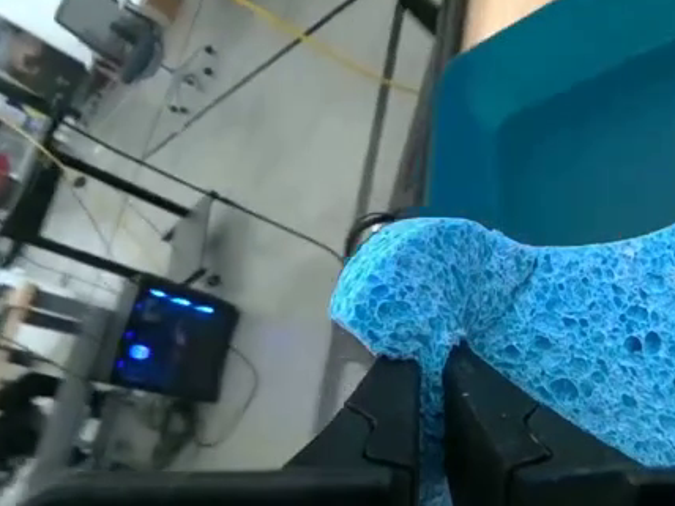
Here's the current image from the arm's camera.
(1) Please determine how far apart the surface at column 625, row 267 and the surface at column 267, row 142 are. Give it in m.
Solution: Around 2.87 m
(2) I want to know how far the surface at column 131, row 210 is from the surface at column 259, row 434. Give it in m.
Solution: Around 2.54 m
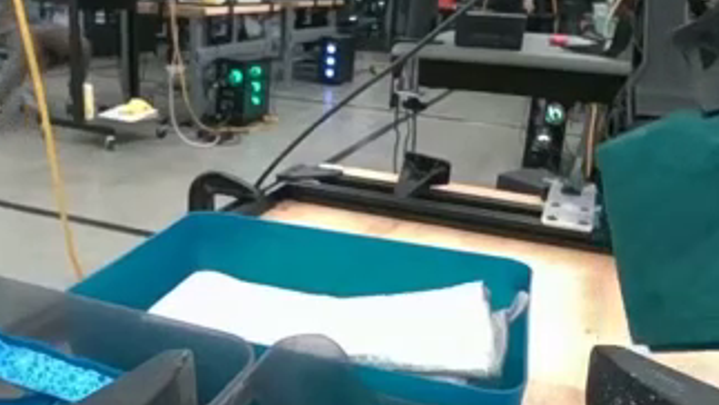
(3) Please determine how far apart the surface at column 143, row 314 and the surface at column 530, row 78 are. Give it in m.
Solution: Around 0.90 m
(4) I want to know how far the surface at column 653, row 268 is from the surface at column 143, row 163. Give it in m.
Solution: Around 3.81 m
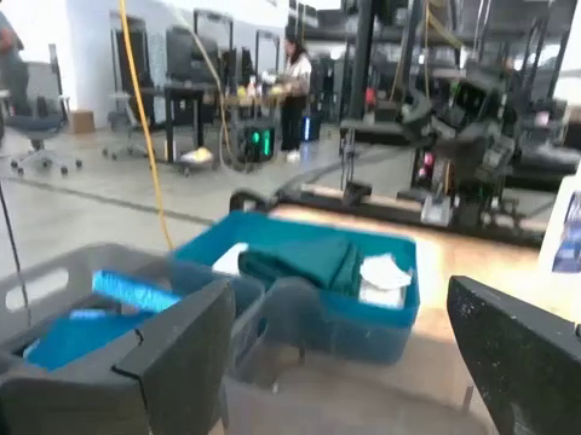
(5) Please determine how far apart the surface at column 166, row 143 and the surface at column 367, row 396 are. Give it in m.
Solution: Around 4.64 m
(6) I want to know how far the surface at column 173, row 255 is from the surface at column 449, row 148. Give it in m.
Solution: Around 0.36 m
